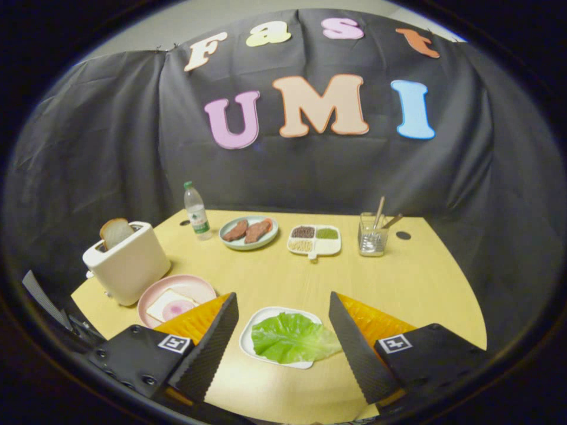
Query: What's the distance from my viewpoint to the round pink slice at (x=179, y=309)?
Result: approx. 33 cm
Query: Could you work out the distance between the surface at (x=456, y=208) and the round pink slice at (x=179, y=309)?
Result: approx. 110 cm
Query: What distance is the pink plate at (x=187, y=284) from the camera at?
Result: approx. 41 cm
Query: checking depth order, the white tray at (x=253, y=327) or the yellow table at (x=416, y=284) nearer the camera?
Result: the white tray
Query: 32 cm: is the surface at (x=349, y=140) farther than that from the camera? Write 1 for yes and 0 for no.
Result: 1
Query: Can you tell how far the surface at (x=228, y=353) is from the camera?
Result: approx. 25 cm
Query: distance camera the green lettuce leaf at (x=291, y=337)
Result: approx. 28 cm
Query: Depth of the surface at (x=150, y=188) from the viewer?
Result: approx. 92 cm
